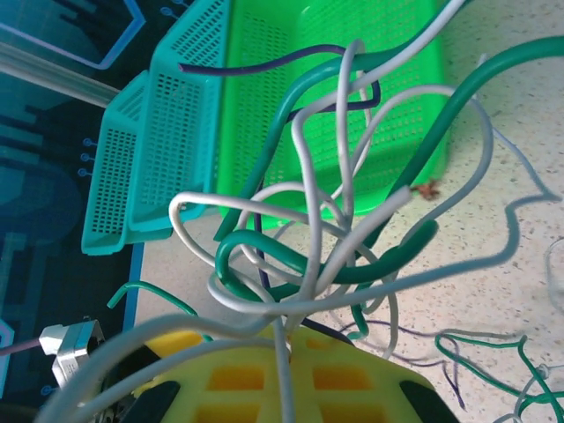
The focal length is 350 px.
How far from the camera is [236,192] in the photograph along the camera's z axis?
16.14 inches

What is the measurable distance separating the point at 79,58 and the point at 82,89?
0.090 m

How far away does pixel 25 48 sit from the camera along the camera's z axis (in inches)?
27.16

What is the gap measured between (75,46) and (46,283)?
0.487 meters

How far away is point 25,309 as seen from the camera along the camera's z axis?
0.688 m

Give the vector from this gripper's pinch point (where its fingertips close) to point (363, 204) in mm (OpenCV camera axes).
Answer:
(59, -42, 168)

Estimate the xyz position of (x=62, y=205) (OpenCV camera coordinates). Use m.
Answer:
(-0.487, -0.020, 0.753)

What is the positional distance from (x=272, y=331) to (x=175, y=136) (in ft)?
2.005

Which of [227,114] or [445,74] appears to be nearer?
[445,74]

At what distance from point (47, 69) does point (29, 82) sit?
0.046m

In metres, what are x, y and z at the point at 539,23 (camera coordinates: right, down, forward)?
(0.210, -0.157, 0.280)

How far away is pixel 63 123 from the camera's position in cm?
76.9

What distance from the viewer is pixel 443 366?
287mm

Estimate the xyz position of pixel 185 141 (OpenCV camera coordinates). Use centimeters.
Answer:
(-18.3, -13.8, 64.6)

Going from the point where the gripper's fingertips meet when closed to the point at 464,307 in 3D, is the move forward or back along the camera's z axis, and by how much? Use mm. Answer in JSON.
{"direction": "forward", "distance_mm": 191}

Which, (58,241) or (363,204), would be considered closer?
(363,204)

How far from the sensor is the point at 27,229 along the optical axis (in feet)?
2.314

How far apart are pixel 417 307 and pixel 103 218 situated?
71.6cm

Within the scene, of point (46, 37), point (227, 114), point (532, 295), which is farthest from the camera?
point (46, 37)

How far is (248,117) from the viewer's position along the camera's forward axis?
435 millimetres

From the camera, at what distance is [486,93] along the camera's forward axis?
30.0 cm

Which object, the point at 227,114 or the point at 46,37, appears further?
the point at 46,37

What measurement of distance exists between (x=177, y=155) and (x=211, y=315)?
0.296 metres

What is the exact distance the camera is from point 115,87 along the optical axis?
2.681ft

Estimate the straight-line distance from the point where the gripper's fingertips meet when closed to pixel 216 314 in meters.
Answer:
0.465

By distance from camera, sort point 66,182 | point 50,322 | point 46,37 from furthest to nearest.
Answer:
point 66,182 > point 50,322 > point 46,37

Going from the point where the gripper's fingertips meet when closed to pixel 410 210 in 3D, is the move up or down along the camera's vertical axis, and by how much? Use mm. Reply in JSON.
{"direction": "up", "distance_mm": 39}
